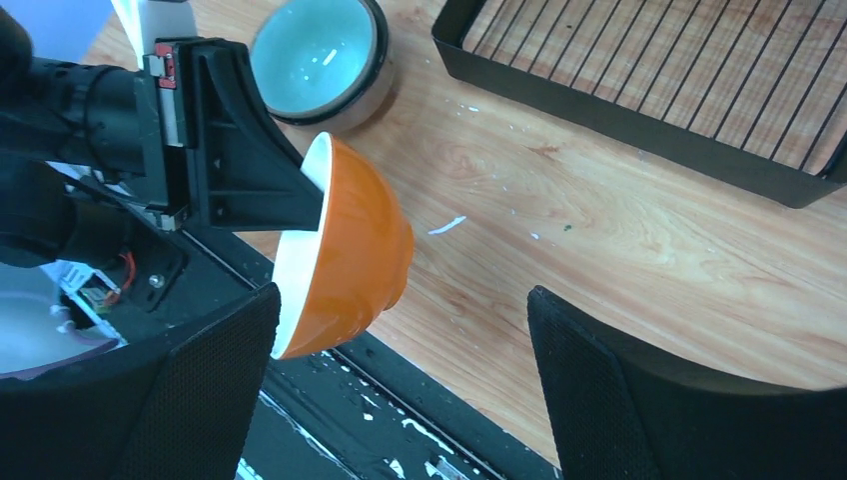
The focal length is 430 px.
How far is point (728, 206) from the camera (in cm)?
30.2
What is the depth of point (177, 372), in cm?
8.7
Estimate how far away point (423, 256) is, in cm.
36.1
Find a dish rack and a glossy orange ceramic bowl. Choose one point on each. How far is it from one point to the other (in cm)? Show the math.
Dish rack: pixel (701, 79), depth ~ 32.5 cm
Glossy orange ceramic bowl: pixel (343, 264), depth ~ 18.4 cm
Difference in the image plane ~ 28.1 cm
Depth difference = 32.5 - 18.4 = 14.1 cm
Straight-line distance = sqrt(difference in the image plane**2 + depth difference**2) = sqrt(28.1**2 + 14.1**2) = 31.4 cm
